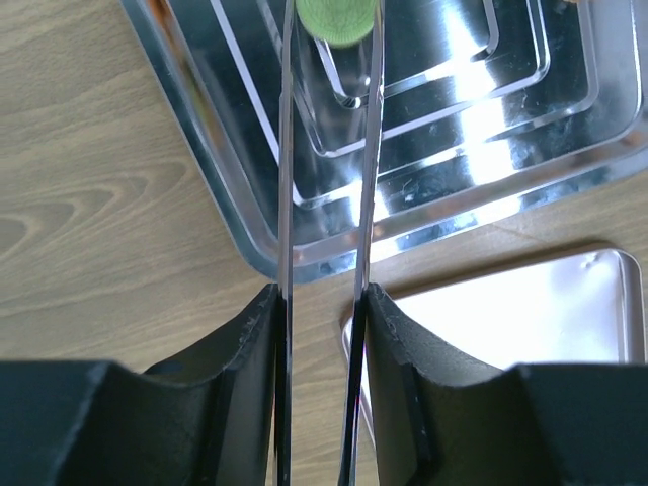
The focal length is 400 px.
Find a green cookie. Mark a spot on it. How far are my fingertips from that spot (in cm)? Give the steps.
Where the fingertips would meet: at (322, 293), depth ≈ 14.9 cm
Green cookie: at (340, 22), depth ≈ 19.4 cm
Ahead = object depth − fingertip depth = 19.4 − 14.9 = 4.5 cm
Right of the fingertips ≈ 0.8 cm
Down from the fingertips ≈ -12.8 cm
Straight-line distance = √(ahead² + right² + down²) = √(4.5² + 0.8² + (-12.8)²) = 13.6 cm
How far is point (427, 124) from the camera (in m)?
0.22
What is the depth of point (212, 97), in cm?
21.7
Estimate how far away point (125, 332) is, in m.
0.27
